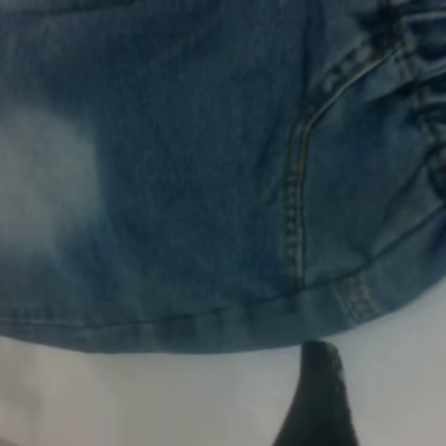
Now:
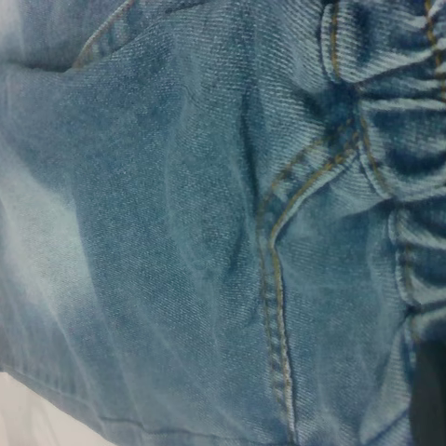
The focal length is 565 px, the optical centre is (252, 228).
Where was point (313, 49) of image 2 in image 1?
out of view
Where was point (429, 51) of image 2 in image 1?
out of view
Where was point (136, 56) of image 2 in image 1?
out of view
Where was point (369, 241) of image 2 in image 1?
[395, 107]
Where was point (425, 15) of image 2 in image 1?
out of view
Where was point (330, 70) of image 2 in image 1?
out of view
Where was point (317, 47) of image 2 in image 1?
out of view
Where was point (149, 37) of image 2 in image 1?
out of view
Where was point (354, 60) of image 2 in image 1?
out of view
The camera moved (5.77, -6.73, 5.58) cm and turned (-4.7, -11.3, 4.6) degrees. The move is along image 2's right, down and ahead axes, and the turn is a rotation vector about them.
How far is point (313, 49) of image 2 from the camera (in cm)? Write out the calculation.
Same point in image 1: out of view, so can't triangulate
Depth ≈ 11.7 cm
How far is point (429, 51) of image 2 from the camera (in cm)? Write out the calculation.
Same point in image 1: out of view, so can't triangulate
Depth ≈ 10.1 cm
